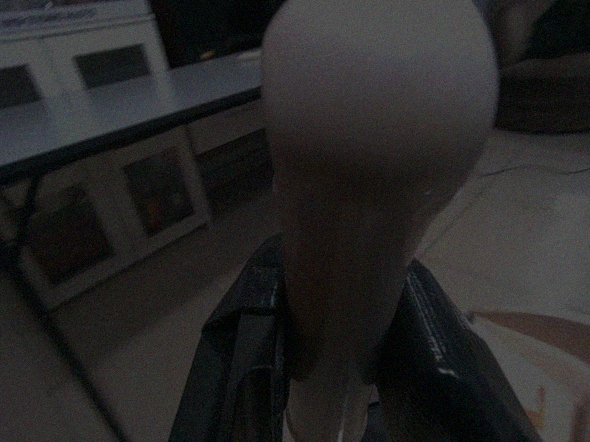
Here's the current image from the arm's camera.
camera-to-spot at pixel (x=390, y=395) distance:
64 mm
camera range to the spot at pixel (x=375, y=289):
57 mm
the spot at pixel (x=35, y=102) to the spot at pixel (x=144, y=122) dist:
541 mm
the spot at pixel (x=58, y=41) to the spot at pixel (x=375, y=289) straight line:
1327 mm
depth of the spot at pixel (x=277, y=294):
66 mm
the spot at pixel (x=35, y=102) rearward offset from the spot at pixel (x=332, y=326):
904 mm
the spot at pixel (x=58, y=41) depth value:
1060 mm
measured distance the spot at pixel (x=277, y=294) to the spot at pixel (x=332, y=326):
11 mm
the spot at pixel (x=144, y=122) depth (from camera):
648 mm
